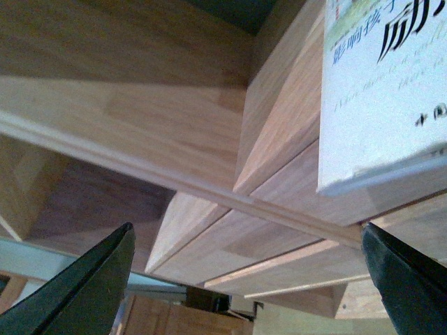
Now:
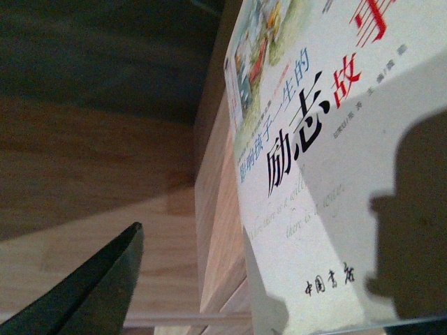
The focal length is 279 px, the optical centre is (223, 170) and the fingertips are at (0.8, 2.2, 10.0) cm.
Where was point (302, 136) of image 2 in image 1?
out of view
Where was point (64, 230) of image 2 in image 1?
[127, 88]
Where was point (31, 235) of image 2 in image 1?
[98, 83]
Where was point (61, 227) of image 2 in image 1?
[124, 85]
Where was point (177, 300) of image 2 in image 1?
[215, 175]
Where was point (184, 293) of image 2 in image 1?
[222, 171]
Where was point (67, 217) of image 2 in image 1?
[129, 77]
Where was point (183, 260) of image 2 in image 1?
[226, 146]
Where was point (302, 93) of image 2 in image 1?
out of view
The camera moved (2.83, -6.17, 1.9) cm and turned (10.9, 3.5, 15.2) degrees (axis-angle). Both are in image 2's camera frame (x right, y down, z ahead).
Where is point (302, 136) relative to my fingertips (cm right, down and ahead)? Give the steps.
Match in image 1: out of view, so can't triangulate
Estimated depth ≈ 10.8 cm
Right of the camera = (x - centre x) × depth / focal length = (302 - 223) × 10.8 / 279 = 3.1 cm
Down from the camera = (y - centre y) × depth / focal length = (136 - 170) × 10.8 / 279 = -1.3 cm
From the fingertips = (right, down, depth) - fingertips = (3.1, -1.3, 10.8) - (0.8, 2.2, 10.0) = (2.3, -3.5, 0.8) cm
Between the fingers? no
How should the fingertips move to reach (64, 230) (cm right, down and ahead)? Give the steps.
Match in image 1: (127, 88)
Lens distortion: small
Corrected for the turn = (127, 88) rotated by (-10.9, -3.5, -15.2) degrees = (99, 171)
Shift in y = 171 - 230 = -59 px
Pixels from centre = 171 - 170 = 1 px
Depth = (focal length × move down - pixels from centre × move ahead) / shift = (279 × (-6.17) - 1 × 1.9) / (-59) = (-1721.43 - 1.9) / (-59) = -1723.33 / (-59) = 29.2 cm
Right of the camera ≈ -16.8 cm
Down from the camera ≈ 6.3 cm
From the fingertips = (right, down, depth) - fingertips = (-16.8, 6.3, 29.2) - (0.8, 2.2, 10.0) = (-17.6, 4.1, 19.2) cm
Between the fingers? no
